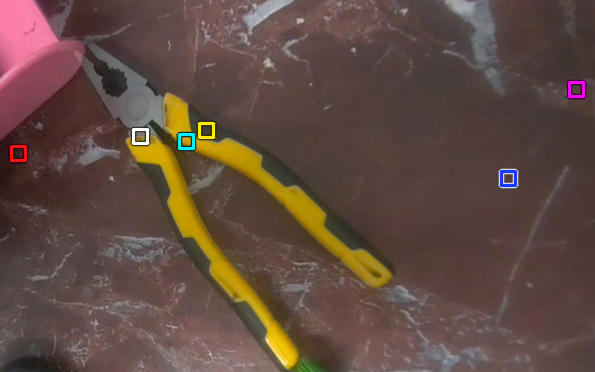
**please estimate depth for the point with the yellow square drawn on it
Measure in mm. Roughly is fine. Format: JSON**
{"answer_mm": 206}

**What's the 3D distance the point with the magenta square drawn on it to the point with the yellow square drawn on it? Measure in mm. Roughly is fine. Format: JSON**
{"answer_mm": 142}

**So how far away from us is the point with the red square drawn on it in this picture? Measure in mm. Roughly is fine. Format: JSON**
{"answer_mm": 230}

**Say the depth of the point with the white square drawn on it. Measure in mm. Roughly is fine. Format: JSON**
{"answer_mm": 208}

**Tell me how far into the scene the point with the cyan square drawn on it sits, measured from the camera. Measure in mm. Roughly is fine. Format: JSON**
{"answer_mm": 207}

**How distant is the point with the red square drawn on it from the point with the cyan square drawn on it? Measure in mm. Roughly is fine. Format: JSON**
{"answer_mm": 110}

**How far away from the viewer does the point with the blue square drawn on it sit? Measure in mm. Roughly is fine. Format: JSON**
{"answer_mm": 212}

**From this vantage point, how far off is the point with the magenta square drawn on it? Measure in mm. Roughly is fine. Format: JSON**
{"answer_mm": 216}

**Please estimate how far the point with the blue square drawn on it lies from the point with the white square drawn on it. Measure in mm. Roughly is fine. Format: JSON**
{"answer_mm": 154}

